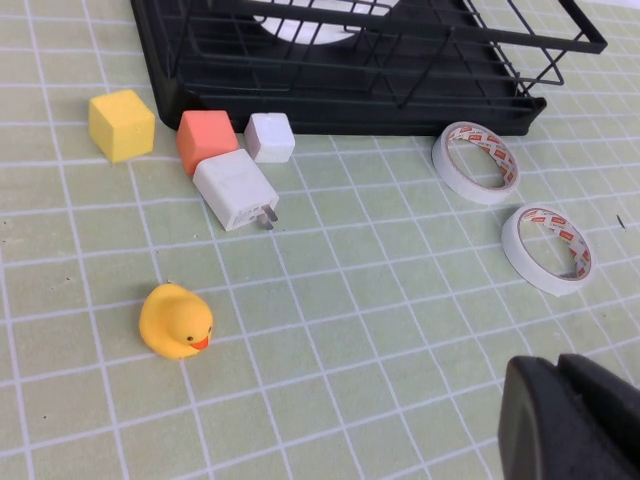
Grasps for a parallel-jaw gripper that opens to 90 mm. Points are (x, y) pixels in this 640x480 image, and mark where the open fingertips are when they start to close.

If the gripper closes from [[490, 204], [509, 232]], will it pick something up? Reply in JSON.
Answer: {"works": false, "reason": "finger_hits_object"}

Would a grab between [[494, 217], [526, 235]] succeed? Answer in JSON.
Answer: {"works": true}

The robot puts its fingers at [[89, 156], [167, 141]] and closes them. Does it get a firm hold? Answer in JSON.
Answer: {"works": true}

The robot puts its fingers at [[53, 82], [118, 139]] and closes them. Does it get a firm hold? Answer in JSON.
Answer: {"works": false, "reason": "finger_hits_object"}

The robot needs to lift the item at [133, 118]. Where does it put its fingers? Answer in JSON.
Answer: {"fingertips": [[76, 122], [162, 148]]}

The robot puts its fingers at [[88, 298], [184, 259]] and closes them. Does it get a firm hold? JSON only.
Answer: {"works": false, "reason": "misses"}

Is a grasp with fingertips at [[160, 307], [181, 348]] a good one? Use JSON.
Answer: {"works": false, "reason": "too_narrow"}

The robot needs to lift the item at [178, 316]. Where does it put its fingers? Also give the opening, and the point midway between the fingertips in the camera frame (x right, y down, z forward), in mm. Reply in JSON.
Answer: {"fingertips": [[147, 285], [196, 372]], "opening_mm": 70, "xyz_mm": [-95, 52, 396]}

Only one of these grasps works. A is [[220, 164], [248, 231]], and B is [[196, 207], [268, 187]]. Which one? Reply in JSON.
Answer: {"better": "B", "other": "finger_hits_object"}

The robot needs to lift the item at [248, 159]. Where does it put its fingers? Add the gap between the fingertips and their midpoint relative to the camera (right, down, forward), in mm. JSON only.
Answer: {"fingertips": [[175, 192], [270, 176]], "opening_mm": 85, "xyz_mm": [-73, -51, 482]}

